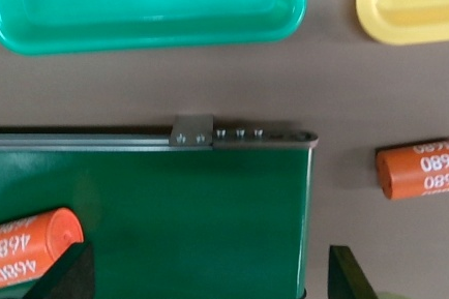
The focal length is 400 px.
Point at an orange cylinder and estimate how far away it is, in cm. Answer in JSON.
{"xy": [12, 252], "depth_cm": 29.9}
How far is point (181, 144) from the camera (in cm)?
30.6
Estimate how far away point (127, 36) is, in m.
0.325
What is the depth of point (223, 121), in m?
0.370
